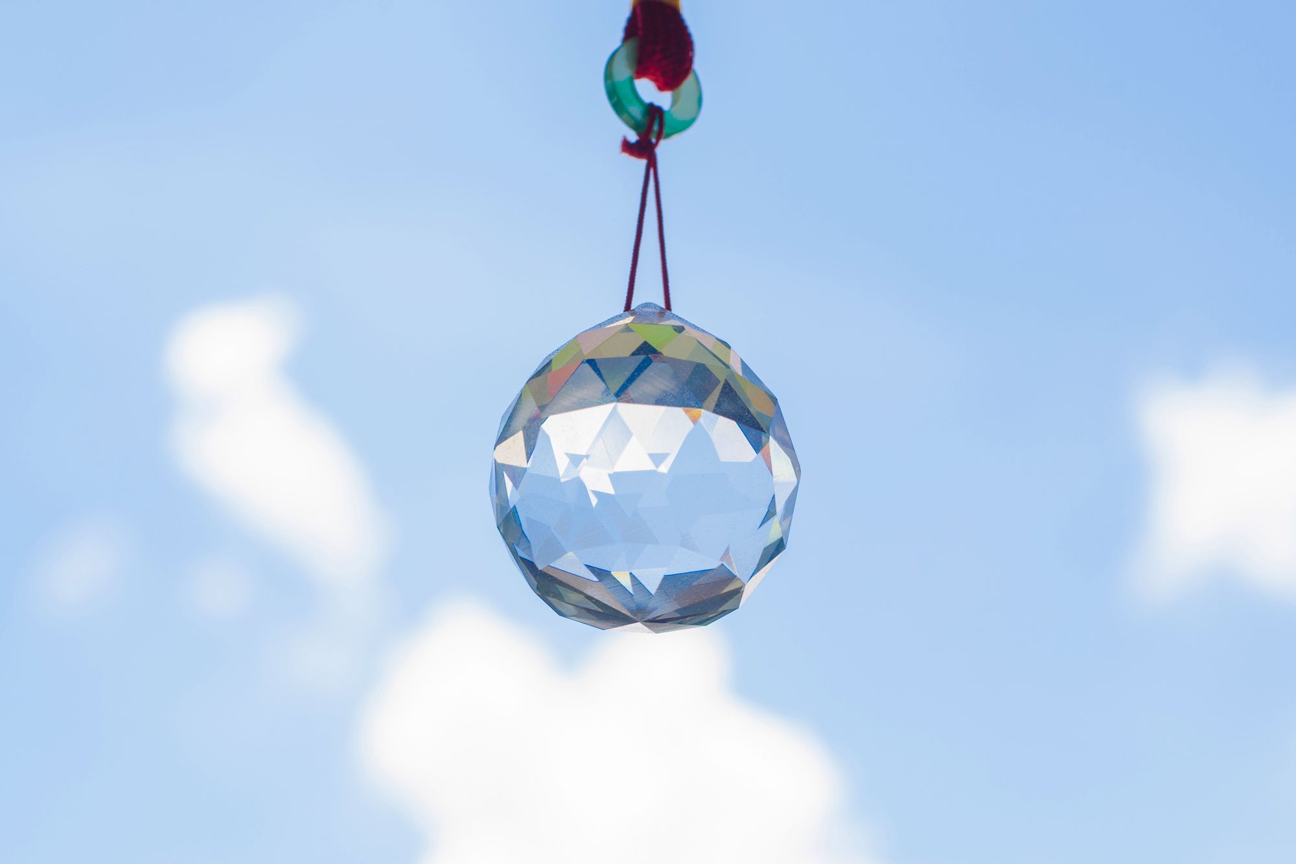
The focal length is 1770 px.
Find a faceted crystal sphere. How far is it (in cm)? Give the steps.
Pixel: (644, 475)
Opposite edges: (641, 628), (647, 304)
Size in the image = sqrt((647 - 641)**2 + (628 - 304)**2) = 324 px
Real size ~ 4.1 cm
Distance = focal length * real size / size in the image = 1770 * 4.1 / 324 = 22.4 cm
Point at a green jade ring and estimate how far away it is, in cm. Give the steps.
Pixel: (636, 103)
Opposite edges: (604, 69), (694, 120)
Size in the image = sqrt((694 - 604)**2 + (120 - 69)**2) = 103 px
Real size ~ 1.4 cm
Distance = focal length * real size / size in the image = 1770 * 1.4 / 103 = 24.1 cm
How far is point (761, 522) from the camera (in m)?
0.228
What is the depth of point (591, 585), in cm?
22.7
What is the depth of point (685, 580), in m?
0.226
